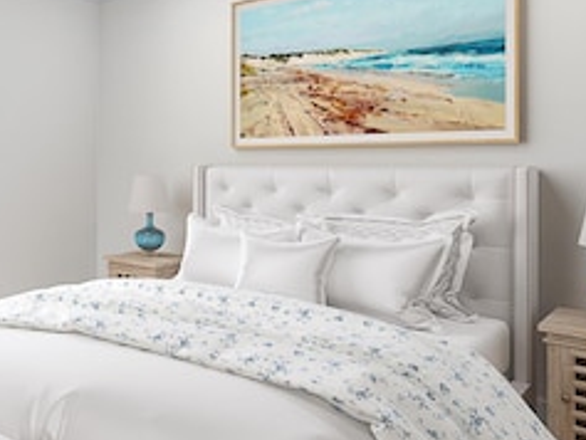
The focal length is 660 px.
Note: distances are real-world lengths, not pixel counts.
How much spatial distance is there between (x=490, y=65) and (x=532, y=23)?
0.80 feet

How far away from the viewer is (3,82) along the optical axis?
3938 mm

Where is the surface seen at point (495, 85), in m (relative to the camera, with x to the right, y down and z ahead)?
(0.88, -0.65, 3.44)

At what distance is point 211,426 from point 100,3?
3841 millimetres

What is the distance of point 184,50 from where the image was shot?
4297 millimetres

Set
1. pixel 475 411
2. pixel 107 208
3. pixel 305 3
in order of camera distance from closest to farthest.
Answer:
pixel 475 411 < pixel 305 3 < pixel 107 208

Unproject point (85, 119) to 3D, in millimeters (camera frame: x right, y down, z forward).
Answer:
(-1525, -736, 4602)

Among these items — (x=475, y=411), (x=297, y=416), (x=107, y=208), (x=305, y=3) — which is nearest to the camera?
(x=297, y=416)

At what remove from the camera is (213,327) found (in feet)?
7.46

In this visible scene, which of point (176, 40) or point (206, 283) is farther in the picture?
point (176, 40)

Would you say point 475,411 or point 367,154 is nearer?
point 475,411

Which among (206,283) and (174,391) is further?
(206,283)

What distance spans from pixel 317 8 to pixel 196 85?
938mm

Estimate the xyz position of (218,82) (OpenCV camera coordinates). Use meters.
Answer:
(-0.49, -0.88, 4.20)

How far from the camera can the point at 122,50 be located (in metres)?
4.56

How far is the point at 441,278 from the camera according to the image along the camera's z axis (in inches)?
126

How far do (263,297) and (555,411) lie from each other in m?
1.22

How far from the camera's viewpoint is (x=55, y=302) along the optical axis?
2.49 meters

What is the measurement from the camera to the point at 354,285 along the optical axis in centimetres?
300

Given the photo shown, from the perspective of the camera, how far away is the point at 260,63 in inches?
158

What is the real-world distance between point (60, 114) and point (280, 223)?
1.84 meters

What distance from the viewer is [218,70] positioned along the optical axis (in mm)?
4191

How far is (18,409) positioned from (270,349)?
78cm
